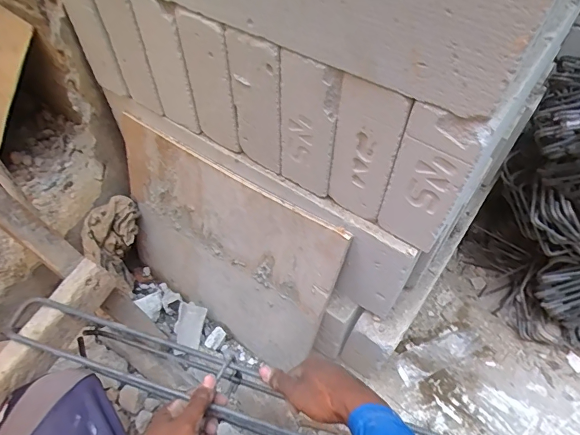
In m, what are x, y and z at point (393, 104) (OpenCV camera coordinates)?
(0.099, -0.107, 0.386)

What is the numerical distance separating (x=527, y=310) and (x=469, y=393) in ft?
0.710

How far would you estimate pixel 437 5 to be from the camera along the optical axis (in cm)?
30.3

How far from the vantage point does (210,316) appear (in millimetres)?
862

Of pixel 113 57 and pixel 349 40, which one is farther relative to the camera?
pixel 113 57

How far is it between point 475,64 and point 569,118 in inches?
16.40

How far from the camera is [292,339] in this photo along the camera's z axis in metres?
0.738

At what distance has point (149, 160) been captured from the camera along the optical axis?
725 millimetres

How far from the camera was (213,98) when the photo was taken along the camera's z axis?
1.768 ft

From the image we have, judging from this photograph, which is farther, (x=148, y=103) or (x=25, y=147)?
(x=25, y=147)

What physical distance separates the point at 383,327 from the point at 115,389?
0.522m

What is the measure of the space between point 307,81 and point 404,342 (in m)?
0.635

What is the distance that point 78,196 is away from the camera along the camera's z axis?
833mm

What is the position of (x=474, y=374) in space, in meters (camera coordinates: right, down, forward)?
(0.374, 0.319, 0.825)

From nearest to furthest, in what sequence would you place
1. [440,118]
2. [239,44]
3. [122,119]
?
[440,118], [239,44], [122,119]

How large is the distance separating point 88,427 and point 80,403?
0.098 feet

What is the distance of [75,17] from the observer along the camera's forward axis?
0.581 meters

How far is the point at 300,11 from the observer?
389 mm

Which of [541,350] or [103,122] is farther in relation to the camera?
[541,350]

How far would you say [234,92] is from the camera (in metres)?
0.511

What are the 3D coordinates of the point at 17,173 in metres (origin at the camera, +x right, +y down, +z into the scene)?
(-0.624, -0.102, 0.931)

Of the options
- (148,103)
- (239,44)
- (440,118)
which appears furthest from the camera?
(148,103)

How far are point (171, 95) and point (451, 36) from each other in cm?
41.0
